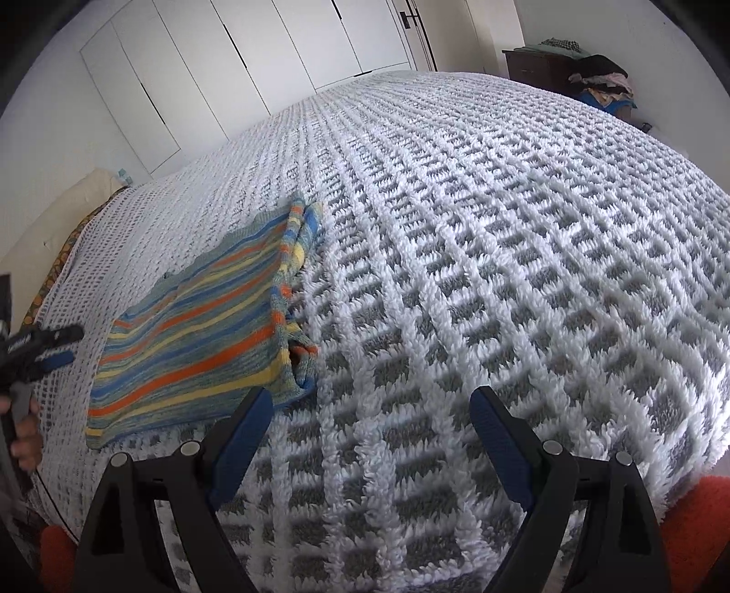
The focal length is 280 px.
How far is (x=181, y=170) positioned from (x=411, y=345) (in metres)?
1.718

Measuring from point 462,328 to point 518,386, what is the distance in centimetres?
5.0

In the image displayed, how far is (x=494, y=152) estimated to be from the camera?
0.278m

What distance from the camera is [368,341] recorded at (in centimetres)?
17.6

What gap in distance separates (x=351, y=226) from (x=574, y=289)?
0.688 ft

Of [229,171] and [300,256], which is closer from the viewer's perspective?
[300,256]

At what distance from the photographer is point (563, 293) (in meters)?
0.147

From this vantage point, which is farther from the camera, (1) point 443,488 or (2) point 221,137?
(2) point 221,137

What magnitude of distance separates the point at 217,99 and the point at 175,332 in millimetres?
2249

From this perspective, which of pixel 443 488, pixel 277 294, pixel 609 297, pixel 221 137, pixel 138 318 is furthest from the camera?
pixel 221 137

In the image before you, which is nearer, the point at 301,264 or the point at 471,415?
the point at 471,415

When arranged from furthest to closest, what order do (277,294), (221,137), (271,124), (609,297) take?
(221,137) > (271,124) > (277,294) > (609,297)

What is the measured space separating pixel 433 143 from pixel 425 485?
0.386 meters

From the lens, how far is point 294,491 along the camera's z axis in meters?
0.127

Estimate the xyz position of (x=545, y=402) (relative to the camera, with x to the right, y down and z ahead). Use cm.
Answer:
(8.3, 4.2, 10.8)

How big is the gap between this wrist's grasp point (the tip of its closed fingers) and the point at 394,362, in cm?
3.5

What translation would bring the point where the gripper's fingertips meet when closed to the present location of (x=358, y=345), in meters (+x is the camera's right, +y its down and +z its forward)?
(-0.008, -0.016, 0.047)

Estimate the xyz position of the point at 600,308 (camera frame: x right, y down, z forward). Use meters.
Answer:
(0.140, -0.002, 0.128)

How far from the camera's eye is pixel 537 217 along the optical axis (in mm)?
196

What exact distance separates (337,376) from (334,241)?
0.141 meters

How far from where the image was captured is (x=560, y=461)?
0.059 m

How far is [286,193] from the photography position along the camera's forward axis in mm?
387

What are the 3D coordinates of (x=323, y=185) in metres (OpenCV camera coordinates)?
(-0.063, -0.172, 0.350)

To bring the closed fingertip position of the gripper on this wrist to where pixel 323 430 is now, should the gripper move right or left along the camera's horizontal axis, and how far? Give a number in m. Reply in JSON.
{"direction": "left", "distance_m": 0.027}

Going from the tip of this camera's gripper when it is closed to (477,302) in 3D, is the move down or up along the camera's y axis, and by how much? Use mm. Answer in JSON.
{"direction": "up", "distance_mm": 43}

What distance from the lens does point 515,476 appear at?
0.218 feet

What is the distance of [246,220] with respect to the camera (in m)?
0.390
